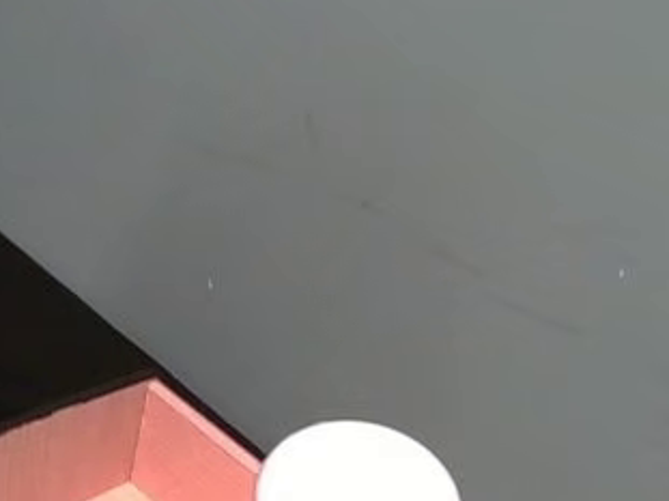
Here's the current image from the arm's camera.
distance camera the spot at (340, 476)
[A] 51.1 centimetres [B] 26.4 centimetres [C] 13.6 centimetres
C

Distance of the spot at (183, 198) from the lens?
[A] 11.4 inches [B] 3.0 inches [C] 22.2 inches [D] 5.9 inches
C

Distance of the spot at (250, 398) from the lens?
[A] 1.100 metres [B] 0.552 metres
B

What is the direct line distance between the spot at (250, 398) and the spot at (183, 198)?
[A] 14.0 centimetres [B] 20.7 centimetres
A

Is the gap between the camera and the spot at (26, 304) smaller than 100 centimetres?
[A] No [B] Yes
B

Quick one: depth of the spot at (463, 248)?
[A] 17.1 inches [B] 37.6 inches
A

